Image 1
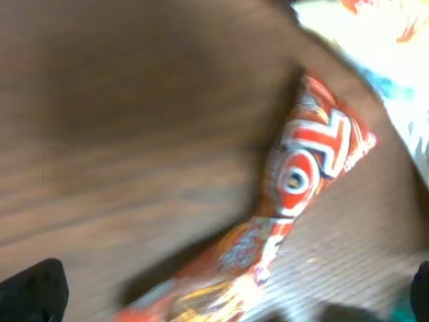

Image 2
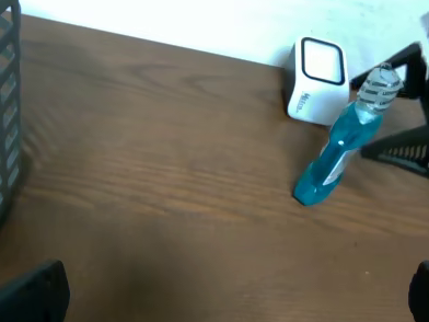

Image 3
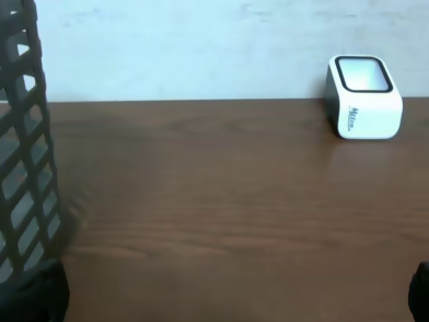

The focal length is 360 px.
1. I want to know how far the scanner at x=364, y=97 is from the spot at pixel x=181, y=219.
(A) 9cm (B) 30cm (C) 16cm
(B) 30cm
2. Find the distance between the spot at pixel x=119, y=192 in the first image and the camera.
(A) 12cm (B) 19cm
(B) 19cm
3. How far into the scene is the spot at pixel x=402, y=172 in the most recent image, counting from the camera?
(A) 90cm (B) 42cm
(B) 42cm
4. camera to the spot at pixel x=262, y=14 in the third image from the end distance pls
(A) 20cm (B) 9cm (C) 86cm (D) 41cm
(A) 20cm
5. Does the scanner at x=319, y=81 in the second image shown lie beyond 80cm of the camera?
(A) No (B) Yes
(A) No
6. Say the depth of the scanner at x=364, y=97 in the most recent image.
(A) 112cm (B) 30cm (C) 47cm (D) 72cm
(C) 47cm
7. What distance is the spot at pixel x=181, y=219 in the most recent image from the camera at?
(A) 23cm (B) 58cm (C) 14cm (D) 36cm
(D) 36cm
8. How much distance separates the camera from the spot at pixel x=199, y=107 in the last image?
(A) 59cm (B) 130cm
(A) 59cm
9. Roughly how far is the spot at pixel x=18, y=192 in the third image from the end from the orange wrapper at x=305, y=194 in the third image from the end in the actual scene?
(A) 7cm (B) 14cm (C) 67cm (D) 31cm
(B) 14cm
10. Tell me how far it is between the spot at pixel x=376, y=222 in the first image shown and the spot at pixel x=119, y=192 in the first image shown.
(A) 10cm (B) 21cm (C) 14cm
(C) 14cm
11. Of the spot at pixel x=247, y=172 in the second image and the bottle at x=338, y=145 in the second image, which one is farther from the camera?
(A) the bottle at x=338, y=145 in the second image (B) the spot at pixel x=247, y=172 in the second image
(B) the spot at pixel x=247, y=172 in the second image
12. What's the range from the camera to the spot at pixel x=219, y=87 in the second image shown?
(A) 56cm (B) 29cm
(A) 56cm
